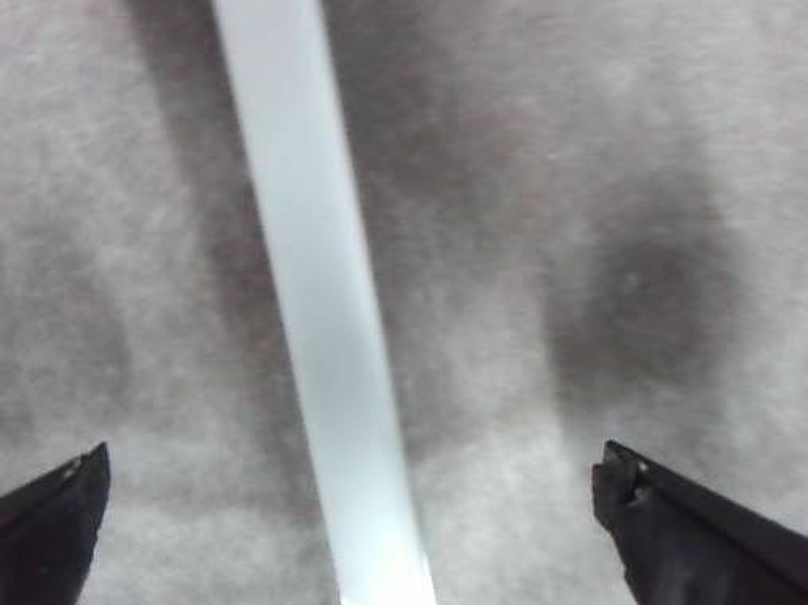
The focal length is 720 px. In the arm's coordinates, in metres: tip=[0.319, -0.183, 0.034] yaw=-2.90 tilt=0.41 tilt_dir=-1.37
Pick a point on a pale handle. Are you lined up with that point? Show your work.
Pale handle: at (321, 306)
Going straight down, the gripper lands at: (355, 458)
Offset right in the image ≈ -0.007 m
Offset up in the image ≈ 0.031 m
Image right, in the arm's axes = (cos(yaw), sin(yaw)) = (cos(-2.90), sin(-2.90)) = (-0.971, -0.239)
Image up, in the arm's axes = (-sin(yaw), cos(yaw)) = (0.239, -0.971)
Move = offset right * image right + offset up * image up = -0.007 * (-0.971, -0.239) + 0.031 * (0.239, -0.971) = (0.014, -0.028) m
Target = tip + move = (0.319, -0.183) + (0.014, -0.028) = (0.333, -0.211) m
Distance to move = sqrt(0.014^2 + (-0.028)^2) = 0.031 m
Lined up (within 0.02 m)? 0.031 >= 0.02, so no
